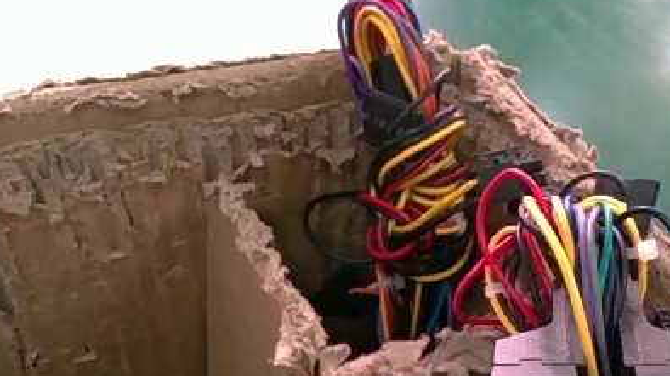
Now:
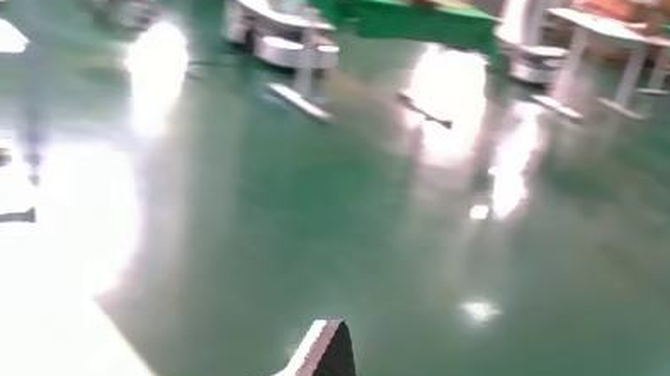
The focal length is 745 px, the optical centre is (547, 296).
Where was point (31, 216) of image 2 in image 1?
out of view
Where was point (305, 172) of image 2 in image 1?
out of view
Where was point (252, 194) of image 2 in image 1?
out of view
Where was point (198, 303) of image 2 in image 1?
hidden
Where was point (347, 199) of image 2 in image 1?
out of view
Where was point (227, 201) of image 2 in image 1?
out of view
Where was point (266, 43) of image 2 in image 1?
out of view
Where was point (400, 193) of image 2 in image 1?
out of view
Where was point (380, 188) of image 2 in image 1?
out of view
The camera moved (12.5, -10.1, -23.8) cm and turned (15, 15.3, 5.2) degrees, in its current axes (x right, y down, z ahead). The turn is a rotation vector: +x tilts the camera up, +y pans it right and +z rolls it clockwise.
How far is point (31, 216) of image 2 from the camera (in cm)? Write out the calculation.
Match in image 1: out of view, so can't triangulate
Depth by eye ≈ 156.2 cm
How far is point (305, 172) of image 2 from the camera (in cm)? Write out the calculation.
Match in image 1: out of view, so can't triangulate
Depth by eye ≈ 294.5 cm
